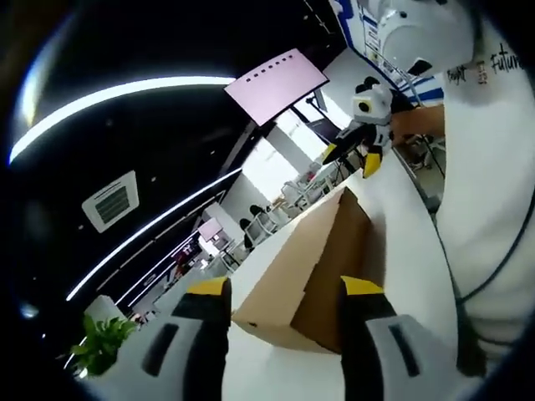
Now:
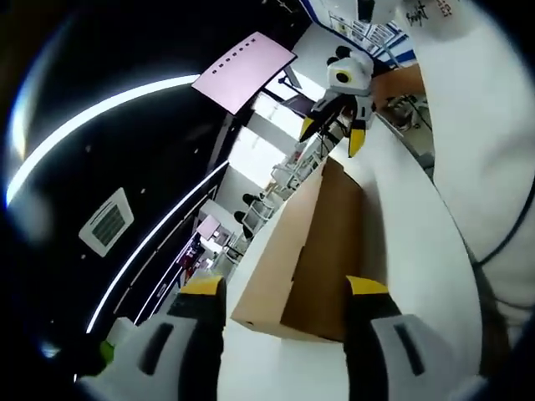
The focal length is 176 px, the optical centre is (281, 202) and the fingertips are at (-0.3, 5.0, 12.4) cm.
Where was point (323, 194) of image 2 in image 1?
[338, 221]
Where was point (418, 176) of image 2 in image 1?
[422, 218]
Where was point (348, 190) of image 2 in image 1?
[357, 220]
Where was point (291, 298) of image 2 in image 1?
[301, 306]
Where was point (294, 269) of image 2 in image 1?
[306, 282]
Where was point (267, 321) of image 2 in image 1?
[275, 323]
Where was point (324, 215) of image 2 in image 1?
[335, 239]
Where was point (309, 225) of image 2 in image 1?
[323, 246]
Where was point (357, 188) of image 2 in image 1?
[365, 219]
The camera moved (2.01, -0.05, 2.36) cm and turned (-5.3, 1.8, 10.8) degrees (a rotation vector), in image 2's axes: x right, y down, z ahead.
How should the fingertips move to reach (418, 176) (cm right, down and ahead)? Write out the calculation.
Same point in image 1: (422, 218)
Lens distortion: too large to triangulate
Estimated depth: about 19.2 cm
Right of the camera: about 19.5 cm
Down from the camera: about -3.6 cm
From the fingertips = (right, down, depth) - fingertips = (19.5, -3.6, 19.2) - (-0.3, 5.0, 12.4) = (19.8, -8.6, 6.8) cm
Would the fingertips close on that exact spot? no
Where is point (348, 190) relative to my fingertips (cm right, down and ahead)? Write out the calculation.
Same point in image 1: (357, 220)
Lens distortion: small
Corrected for the turn = (357, 220) rotated by (5.3, -1.8, -10.8) degrees = (351, 190)
Parallax in x = 351 - 348 = 3 px, too small to triangulate
Estimated depth: about 29.6 cm
Right of the camera: about 11.9 cm
Down from the camera: about -2.2 cm
From the fingertips = (right, down, depth) - fingertips = (11.9, -2.2, 29.6) - (-0.3, 5.0, 12.4) = (12.2, -7.2, 17.2) cm
Would the fingertips close on that exact spot? no
